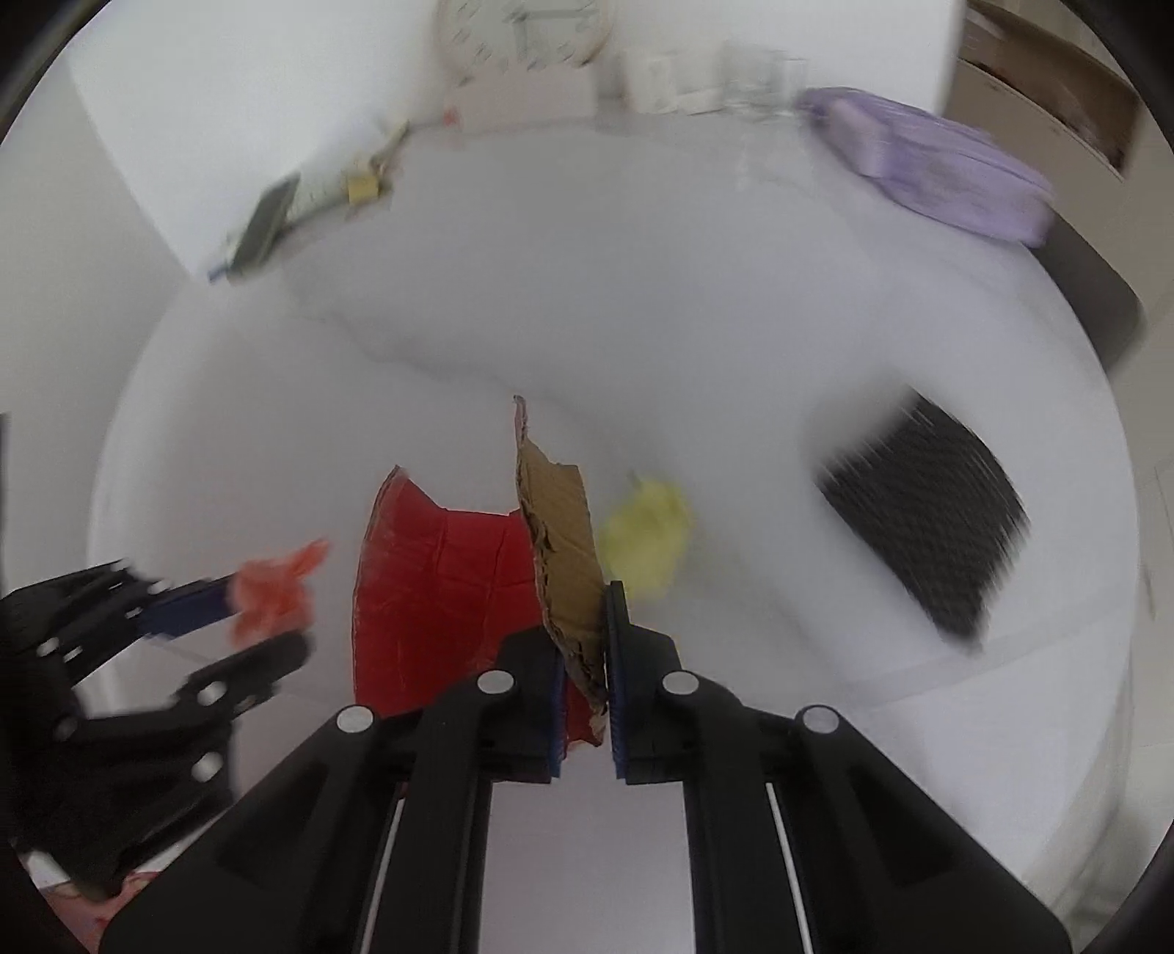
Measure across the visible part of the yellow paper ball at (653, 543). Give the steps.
Actual size ≈ 4.1 cm
Endpoints: (612, 512), (680, 564)
Size in pixels = √((680 - 612)² + (564 - 512)²) = 86 px
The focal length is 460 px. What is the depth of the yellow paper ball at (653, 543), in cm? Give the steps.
Depth = focal length · actual size / size in pixels = 460 · 4.1 / 86 = 21.9 cm
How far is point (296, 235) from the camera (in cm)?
41.9
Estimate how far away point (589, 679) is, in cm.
10.1
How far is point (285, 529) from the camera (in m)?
0.24
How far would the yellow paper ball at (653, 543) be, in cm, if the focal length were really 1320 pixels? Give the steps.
Depth = focal length · actual size / size in pixels = 1320 · 4.1 / 86 = 62.9 cm
